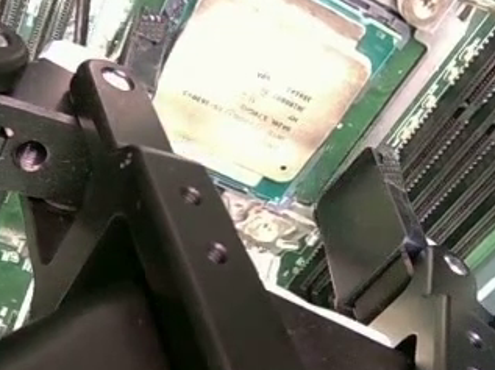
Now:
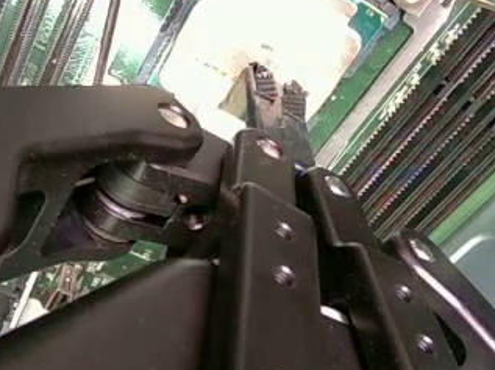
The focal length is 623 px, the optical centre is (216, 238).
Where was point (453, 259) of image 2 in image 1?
[482, 294]
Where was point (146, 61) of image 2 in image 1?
hidden
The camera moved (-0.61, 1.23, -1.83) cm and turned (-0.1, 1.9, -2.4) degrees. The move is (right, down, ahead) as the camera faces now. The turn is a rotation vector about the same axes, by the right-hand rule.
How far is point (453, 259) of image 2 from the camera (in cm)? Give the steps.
Same point in image 1: (482, 294)
Lens distortion: small
Corrected for the turn = (482, 294) rotated by (0.1, -1.9, 2.4) degrees = (455, 303)
Parallax in y = 303 - 259 = 44 px
Pixels from centre = 303 - 238 = 65 px
Depth = (focal length * move down - pixels from centre * move ahead) / parallax = (623 * 1.23 - 65 * (-1.83)) / 44 = (766.29 - (-118.95)) / 44 = 885.24 / 44 = 20.1 cm
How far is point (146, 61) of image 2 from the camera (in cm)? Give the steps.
Same point in image 1: hidden, so can't triangulate
Depth by eye: about 16.7 cm
